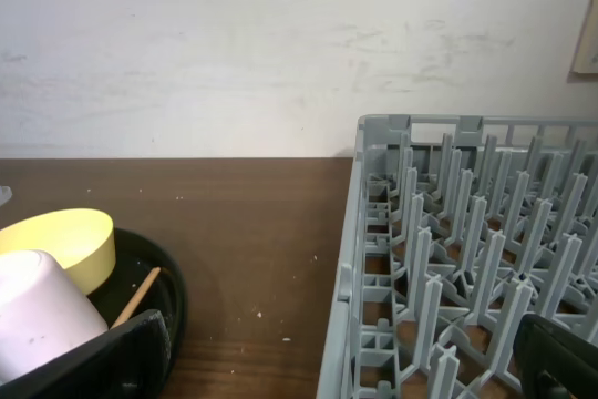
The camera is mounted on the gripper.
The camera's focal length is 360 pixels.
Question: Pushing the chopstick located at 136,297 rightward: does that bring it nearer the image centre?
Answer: Yes

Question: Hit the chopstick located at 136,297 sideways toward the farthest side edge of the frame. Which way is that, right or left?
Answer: Right

